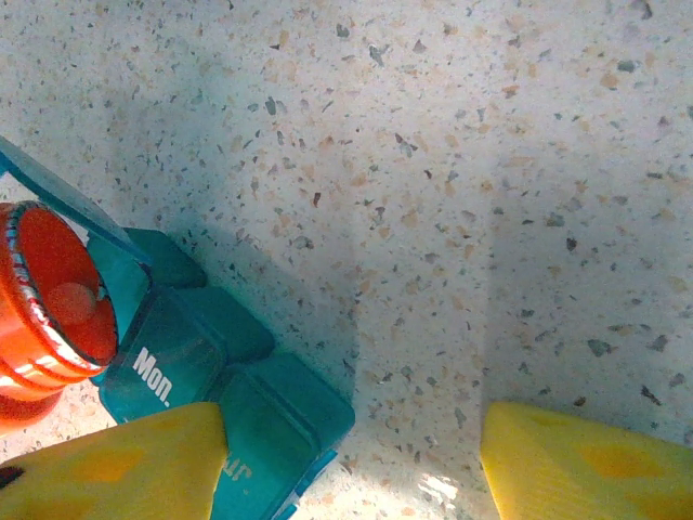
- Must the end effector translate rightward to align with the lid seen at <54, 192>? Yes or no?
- No
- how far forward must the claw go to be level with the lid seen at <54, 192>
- Approximately 22 millimetres
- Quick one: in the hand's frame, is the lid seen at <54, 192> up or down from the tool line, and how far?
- 45 millimetres up
